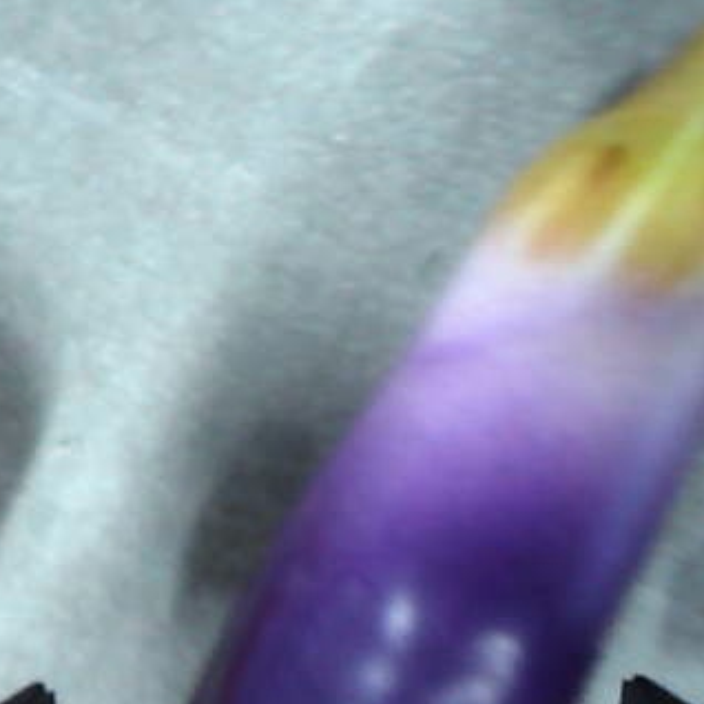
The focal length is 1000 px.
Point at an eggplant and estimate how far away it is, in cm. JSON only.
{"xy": [430, 676], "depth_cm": 10.2}
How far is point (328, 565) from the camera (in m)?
0.105
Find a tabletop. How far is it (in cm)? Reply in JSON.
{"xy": [164, 189], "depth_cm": 13.5}
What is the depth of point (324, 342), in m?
0.135
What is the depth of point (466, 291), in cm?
11.2
